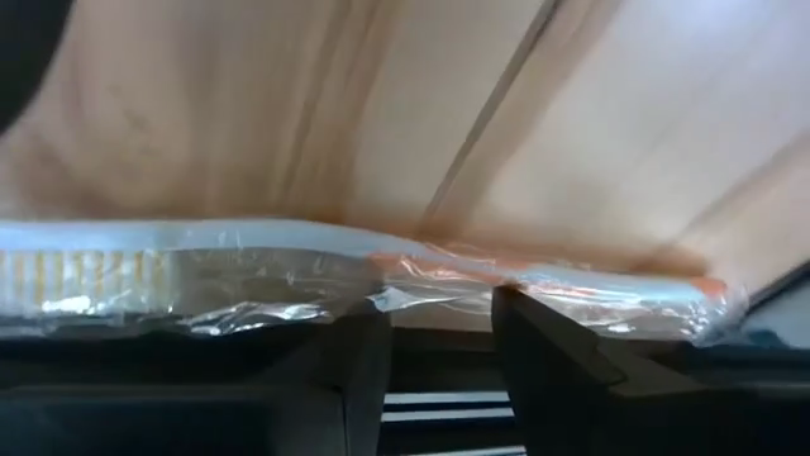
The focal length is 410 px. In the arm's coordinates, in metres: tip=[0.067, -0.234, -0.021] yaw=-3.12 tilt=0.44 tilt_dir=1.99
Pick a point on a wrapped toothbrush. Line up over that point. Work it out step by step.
Wrapped toothbrush: at (367, 281)
Going straight down, the gripper lands at: (445, 303)
Offset right in the image ≈ -0.021 m
Offset up in the image ≈ 0.014 m
Image right, in the arm's axes = (cos(yaw), sin(yaw)) = (cos(-3.12), sin(-3.12)) = (-1.000, -0.022)
Image up, in the arm's axes = (-sin(yaw), cos(yaw)) = (0.022, -1.000)
Move = offset right · image right + offset up · image up = -0.021 · (-1.000, -0.022) + 0.014 · (0.022, -1.000) = (0.021, -0.014) m
Target = tip + move = (0.067, -0.234) + (0.021, -0.014) = (0.088, -0.248) m
Distance to move = √(0.021² + (-0.014)²) = 0.025 m
Lined up before moving (within 0.02 m)? 0.025 ≥ 0.02, so no
